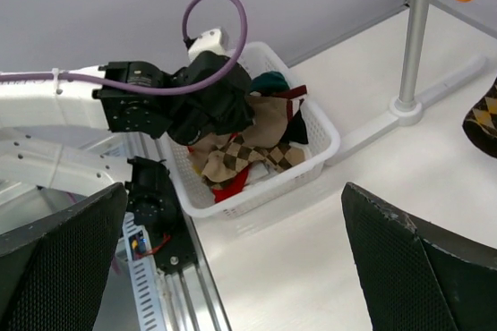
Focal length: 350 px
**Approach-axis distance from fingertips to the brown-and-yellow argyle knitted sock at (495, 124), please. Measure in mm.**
217 millimetres

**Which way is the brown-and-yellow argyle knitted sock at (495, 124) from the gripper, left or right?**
Right

